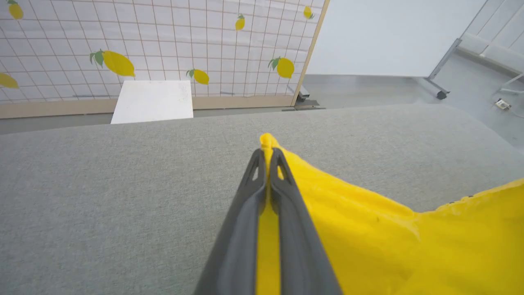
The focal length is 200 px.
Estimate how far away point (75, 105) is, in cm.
68.9
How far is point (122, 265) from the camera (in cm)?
15.4
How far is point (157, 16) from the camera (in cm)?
57.1
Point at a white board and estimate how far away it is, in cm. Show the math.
Pixel: (152, 101)
Opposite edges: (117, 102), (191, 97)
Apparent size = sqrt((191 - 117)^2 + (102 - 97)^2) = 74 px
Physical size ≈ 22.7 cm
Depth = focal length * physical size / apparent size = 200 * 22.7 / 74 = 61.4 cm
